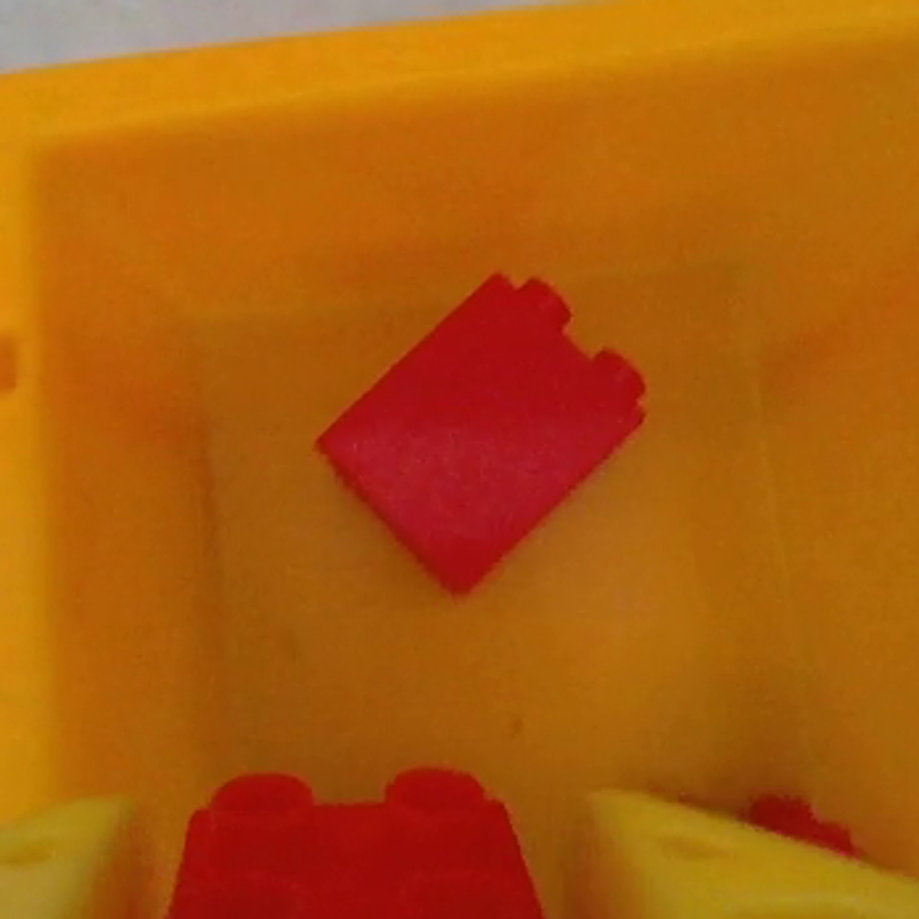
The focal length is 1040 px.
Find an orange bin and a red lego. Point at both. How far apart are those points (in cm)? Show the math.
Orange bin: at (849, 587), depth ≈ 15.4 cm
Red lego: at (492, 421), depth ≈ 15.3 cm
Offset in the image plane ≈ 5.9 cm
Depth offset = 15.4 - 15.3 = 0.1 cm
Straight-line distance = √(offset in the image plane² + depth offset²) = √(5.9² + 0.1²) = 5.9 cm
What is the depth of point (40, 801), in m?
0.109
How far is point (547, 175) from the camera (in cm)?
13.6
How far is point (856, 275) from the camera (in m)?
0.135
